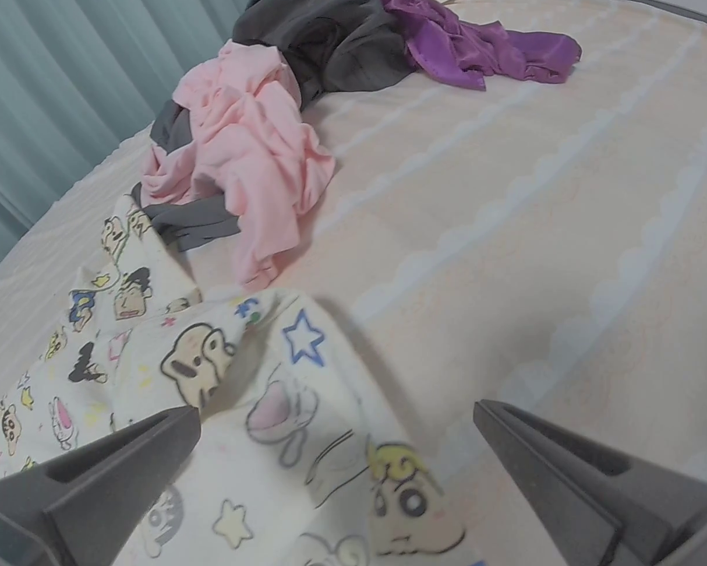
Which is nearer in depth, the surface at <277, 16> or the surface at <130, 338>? the surface at <130, 338>
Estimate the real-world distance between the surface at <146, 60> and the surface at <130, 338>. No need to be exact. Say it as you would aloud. one hundred thirty-four centimetres
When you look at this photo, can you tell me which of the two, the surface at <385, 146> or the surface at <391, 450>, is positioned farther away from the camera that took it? the surface at <385, 146>
